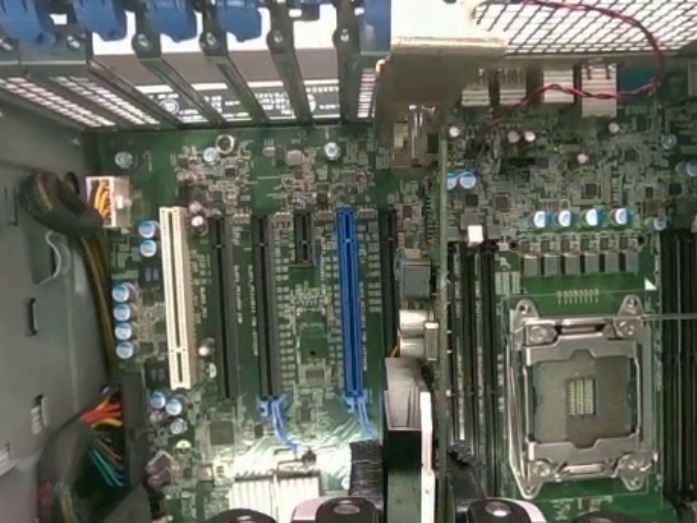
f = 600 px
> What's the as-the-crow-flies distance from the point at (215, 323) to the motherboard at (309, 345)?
4.7 cm.
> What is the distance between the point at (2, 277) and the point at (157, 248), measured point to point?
7.9 cm.
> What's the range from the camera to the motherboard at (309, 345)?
29.7 cm.
